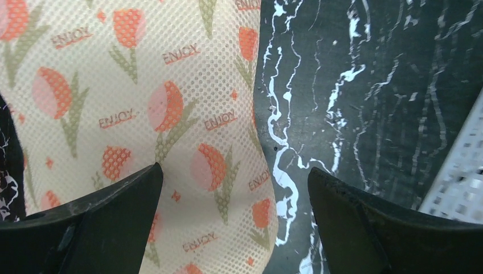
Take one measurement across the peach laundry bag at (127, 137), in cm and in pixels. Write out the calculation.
Actual size ≈ 14.9 cm
Edge pixels: (19, 137), (257, 137)
Apparent size = 257 - 19 = 238 px
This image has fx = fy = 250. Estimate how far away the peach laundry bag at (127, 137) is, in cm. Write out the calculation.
Distance = focal length · actual size / apparent size = 250 · 14.9 / 238 = 15.7 cm
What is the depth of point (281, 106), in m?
0.206
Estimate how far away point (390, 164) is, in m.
0.221
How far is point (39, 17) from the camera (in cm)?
13.7
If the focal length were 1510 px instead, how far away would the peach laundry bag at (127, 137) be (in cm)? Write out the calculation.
Distance = focal length · actual size / apparent size = 1510 · 14.9 / 238 = 94.5 cm
